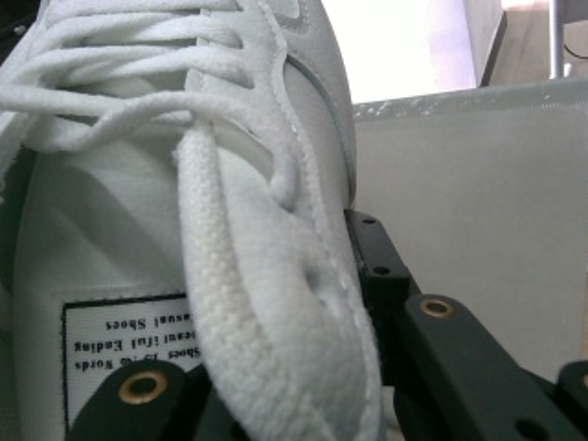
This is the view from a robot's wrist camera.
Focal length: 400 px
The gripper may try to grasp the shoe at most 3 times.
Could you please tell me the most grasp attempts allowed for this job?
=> 3 attempts
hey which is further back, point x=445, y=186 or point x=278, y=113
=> Checking point x=445, y=186 against point x=278, y=113, the farther from the camera turns out to be point x=445, y=186.
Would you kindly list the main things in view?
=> A white shoe with laces and a printed label, black gripper parts, and a greyish surface behind them.
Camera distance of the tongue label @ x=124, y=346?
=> Relative to the camera, the tongue label @ x=124, y=346 sits at a depth of 89 mm.
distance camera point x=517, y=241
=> Seen from the camera, point x=517, y=241 lies at a depth of 213 mm.
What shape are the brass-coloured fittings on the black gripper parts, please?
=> Round, like rings
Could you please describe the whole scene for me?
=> A white lace-up shoe fills the left side of the view, seen very close up, with a printed label on its tongue. Black gripper parts with brass-coloured rings reach in along the bottom and right. Behind them is a plain greyish surface, with a bright area beyond its far edge.
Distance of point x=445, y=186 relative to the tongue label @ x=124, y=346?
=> The tongue label @ x=124, y=346 and point x=445, y=186 sit about 228 mm from each other.
